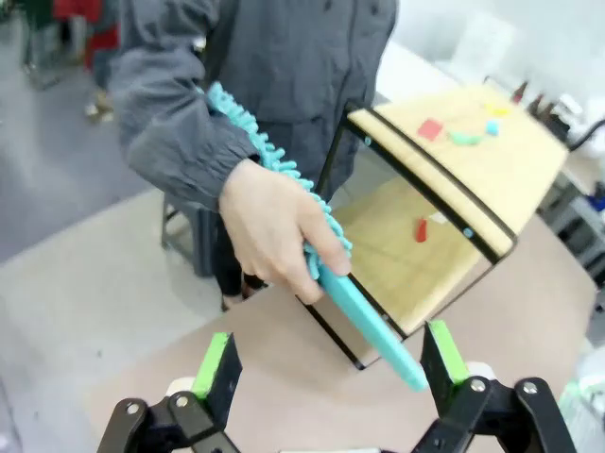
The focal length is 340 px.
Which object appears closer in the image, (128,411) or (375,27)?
(128,411)

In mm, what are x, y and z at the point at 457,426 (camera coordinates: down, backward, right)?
(50, -73, 39)

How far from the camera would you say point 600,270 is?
5.625 feet

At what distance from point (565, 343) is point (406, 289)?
1.915 feet

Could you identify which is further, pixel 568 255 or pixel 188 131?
pixel 568 255

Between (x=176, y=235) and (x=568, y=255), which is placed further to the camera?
(x=176, y=235)

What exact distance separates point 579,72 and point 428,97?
2.69m

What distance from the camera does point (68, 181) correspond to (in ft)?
5.38

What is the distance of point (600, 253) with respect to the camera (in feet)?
5.59

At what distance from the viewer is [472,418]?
74mm

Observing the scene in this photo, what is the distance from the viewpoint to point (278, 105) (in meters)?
0.55

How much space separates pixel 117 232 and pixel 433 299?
1.60 metres

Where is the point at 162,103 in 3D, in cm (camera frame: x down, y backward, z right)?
(-11.6, -27.7, -13.0)

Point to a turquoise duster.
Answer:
[364,316]

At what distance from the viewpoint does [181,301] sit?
1.45m

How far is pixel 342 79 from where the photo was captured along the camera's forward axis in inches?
22.33

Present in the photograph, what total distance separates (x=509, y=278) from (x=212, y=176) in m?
0.74

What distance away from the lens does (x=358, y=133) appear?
0.33 metres
